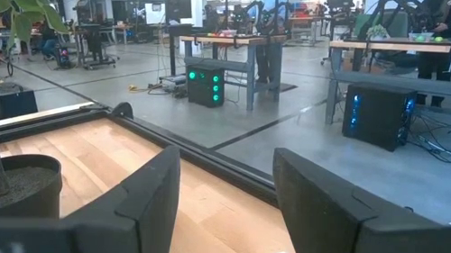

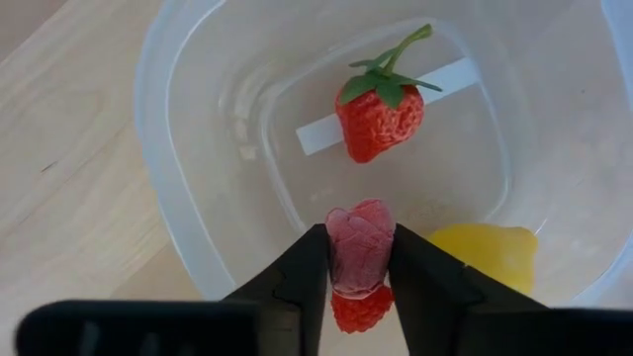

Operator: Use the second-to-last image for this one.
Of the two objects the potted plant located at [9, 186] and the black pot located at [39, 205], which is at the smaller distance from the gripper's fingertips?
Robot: black pot
